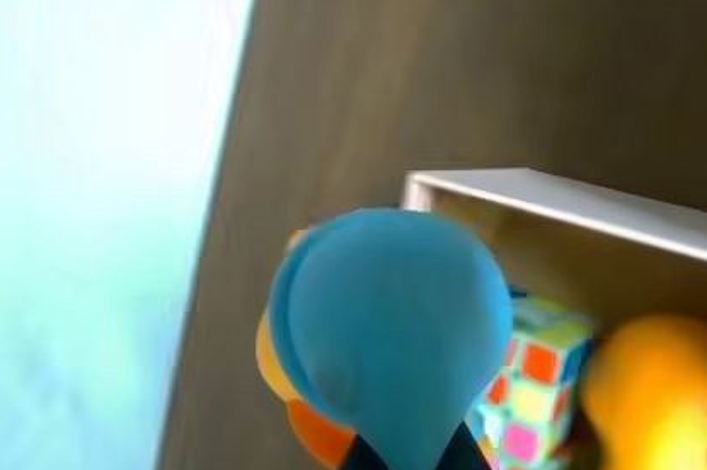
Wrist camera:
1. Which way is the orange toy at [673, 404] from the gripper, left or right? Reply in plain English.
That's right.
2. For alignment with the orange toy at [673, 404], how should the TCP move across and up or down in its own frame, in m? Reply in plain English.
It's 0.096 m right and 0.074 m down in the gripper's frame.
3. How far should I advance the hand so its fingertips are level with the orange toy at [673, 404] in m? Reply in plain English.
Around 0.087 m forward.
